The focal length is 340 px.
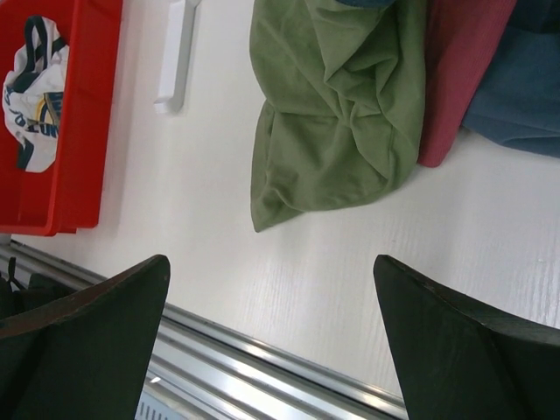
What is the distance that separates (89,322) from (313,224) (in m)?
0.279

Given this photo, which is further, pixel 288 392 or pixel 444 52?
pixel 288 392

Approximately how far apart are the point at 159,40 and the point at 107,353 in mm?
530

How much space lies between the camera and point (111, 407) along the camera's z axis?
0.096m

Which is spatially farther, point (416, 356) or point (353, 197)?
point (353, 197)

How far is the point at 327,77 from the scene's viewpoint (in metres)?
0.232

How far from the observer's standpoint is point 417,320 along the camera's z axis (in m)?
0.105

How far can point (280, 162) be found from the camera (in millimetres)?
359

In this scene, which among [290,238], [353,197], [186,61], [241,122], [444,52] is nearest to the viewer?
[444,52]

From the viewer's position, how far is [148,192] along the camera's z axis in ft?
1.599

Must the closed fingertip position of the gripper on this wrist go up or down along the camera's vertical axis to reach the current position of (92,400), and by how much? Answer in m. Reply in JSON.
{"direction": "down", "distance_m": 0.027}

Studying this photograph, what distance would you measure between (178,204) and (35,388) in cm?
40.1

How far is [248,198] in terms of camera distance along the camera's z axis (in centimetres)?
39.7

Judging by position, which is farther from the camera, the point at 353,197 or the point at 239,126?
the point at 239,126

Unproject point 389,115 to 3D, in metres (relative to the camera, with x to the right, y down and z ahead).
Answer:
(0.086, -0.077, 0.269)

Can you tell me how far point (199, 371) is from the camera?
15.97 inches

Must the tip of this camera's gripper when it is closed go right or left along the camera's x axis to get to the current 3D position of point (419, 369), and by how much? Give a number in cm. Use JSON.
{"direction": "right", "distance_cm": 4.6}

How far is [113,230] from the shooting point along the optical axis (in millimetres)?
519

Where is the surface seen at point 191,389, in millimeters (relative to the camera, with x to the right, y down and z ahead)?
(-107, 212, 408)

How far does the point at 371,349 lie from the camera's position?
0.309 meters

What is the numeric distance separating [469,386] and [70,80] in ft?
1.888

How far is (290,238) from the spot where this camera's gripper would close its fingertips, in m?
0.215

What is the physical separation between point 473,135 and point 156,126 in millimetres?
406

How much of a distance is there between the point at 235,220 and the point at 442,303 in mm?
326

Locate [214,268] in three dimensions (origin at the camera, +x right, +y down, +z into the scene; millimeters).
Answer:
(-78, 66, 412)

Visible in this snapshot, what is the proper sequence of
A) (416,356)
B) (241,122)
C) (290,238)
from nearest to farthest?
(416,356), (290,238), (241,122)

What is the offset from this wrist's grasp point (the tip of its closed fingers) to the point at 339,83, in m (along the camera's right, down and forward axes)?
(0.046, -0.113, 0.096)
